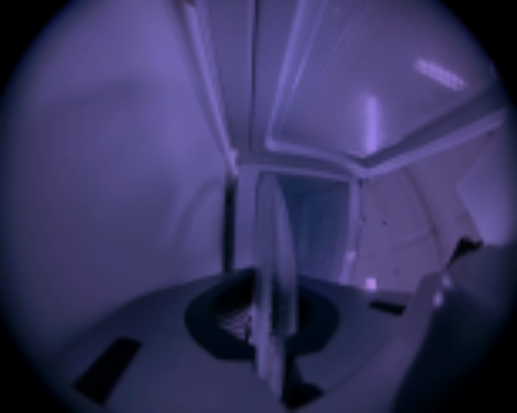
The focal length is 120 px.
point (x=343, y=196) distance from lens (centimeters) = 20.5
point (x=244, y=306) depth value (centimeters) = 8.6
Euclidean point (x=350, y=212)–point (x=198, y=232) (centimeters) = 23.5
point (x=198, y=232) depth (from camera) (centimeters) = 11.2
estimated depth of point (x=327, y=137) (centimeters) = 10.9
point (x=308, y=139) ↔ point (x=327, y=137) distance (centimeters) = 2.1
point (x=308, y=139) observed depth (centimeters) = 11.7
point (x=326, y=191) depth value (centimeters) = 26.5
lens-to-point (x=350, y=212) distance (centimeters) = 18.5
